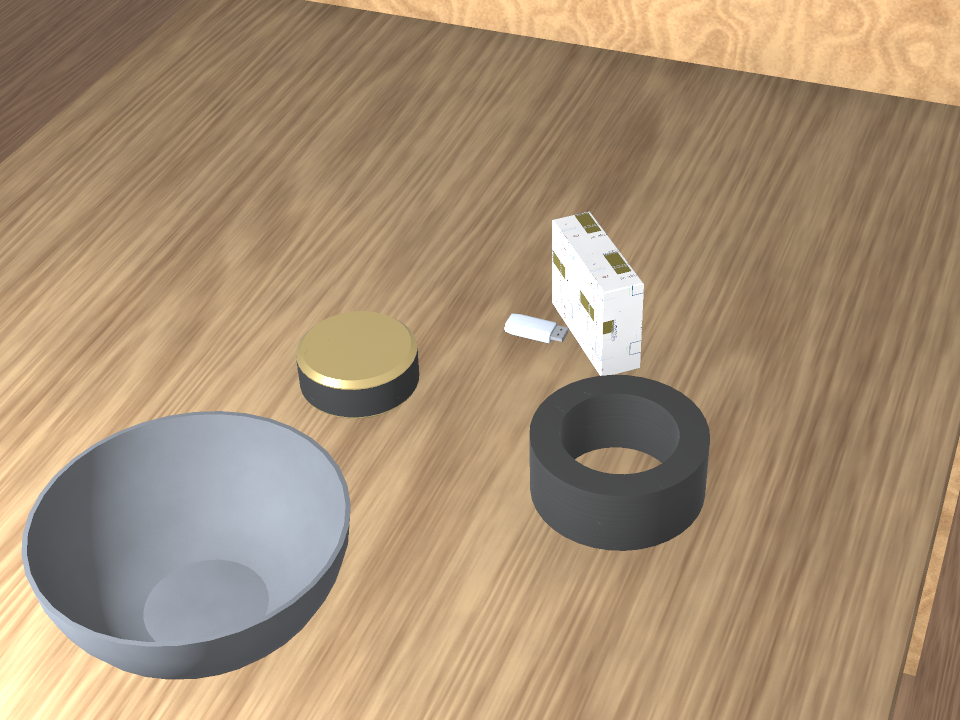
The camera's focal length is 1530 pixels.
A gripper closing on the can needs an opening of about 8.3 centimeters.
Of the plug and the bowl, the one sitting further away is the plug.
